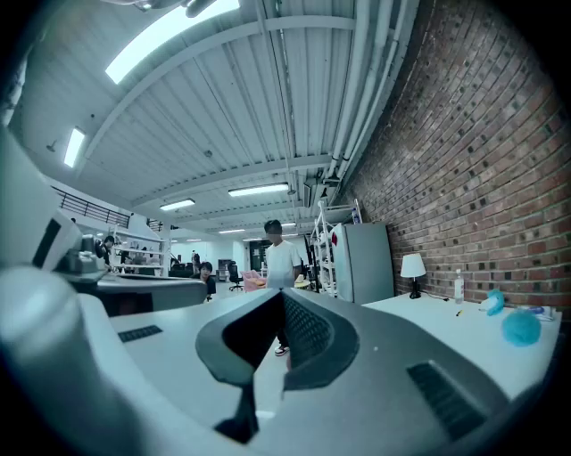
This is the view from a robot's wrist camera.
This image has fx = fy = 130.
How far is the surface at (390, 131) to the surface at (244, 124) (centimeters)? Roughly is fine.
Roughly 174 cm in a straight line.
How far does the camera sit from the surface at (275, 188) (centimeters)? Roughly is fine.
Its depth is about 251 cm.
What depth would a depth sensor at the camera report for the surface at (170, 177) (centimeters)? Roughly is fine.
I'd estimate 231 cm.
